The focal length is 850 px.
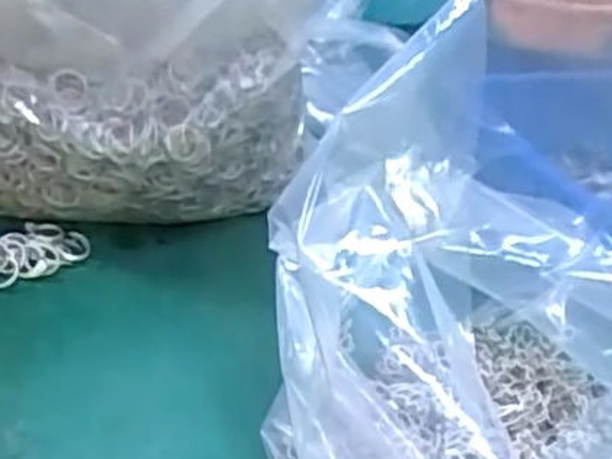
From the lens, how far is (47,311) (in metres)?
0.482

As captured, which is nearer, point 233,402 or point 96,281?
point 233,402

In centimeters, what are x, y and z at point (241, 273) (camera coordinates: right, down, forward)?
(-4.1, 2.8, 53.2)

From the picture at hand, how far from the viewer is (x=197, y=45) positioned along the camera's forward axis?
0.489 meters

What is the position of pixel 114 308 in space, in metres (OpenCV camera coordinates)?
(-0.114, 0.047, 0.499)

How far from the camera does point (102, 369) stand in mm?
447

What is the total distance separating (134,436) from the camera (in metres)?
0.410

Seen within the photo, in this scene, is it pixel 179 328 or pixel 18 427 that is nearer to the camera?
pixel 18 427

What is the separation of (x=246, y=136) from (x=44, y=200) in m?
0.132

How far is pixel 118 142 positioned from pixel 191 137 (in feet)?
0.136

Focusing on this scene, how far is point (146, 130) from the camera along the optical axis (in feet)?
1.570

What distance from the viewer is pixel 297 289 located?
38.7 cm

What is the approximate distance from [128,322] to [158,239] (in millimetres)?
100

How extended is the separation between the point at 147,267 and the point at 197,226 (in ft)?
0.175

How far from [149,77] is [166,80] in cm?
1.5

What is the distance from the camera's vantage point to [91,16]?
1.536 feet

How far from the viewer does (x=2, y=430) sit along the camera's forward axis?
39.6 cm

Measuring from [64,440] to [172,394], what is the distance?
0.199 feet

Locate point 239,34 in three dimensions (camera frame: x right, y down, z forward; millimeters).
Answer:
(-39, -113, 505)

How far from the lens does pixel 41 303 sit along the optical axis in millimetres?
487
